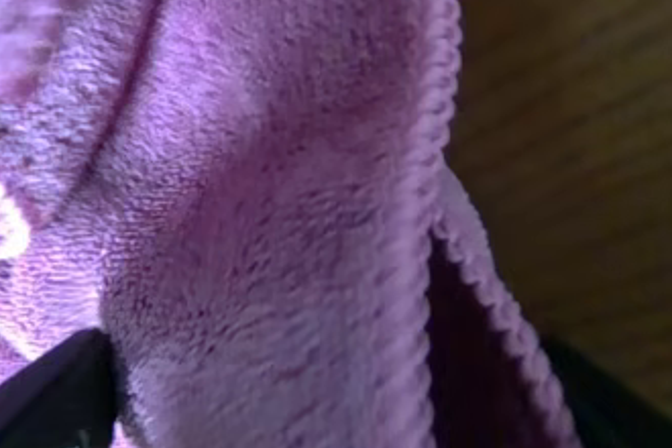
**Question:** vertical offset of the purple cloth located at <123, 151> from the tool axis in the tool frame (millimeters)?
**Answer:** 21 millimeters up

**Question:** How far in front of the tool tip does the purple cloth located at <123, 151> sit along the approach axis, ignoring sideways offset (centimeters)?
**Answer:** approximately 3 centimeters

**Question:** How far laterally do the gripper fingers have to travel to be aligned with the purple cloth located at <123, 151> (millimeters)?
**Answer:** 34 millimeters to the left

